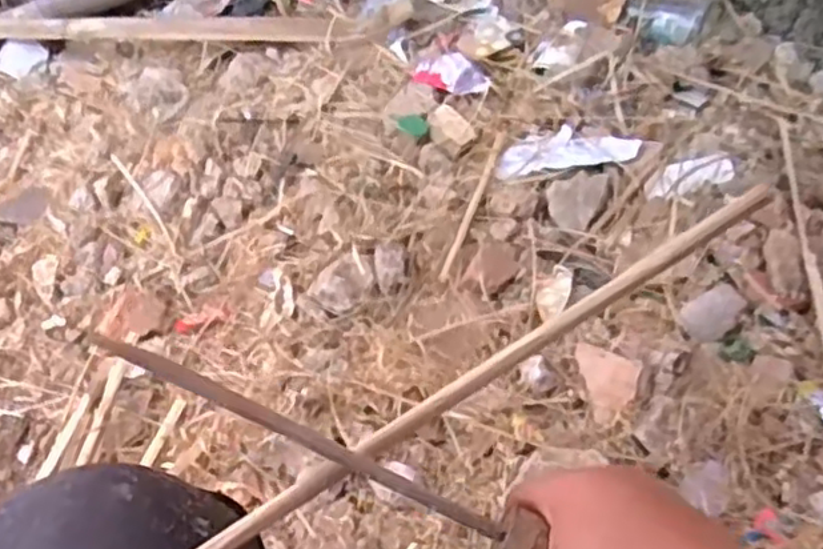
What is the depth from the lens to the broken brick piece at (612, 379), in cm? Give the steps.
Edges: (605, 349), (605, 425)
True size parallel to the image plane ≈ 8.1 cm
Apparent size = 425 − 349 = 76 px
Focal length ≈ 810 px
Distance from the camera = focal length × true size ÷ apparent size = 810 × 8.1 ÷ 76 = 86.3 cm
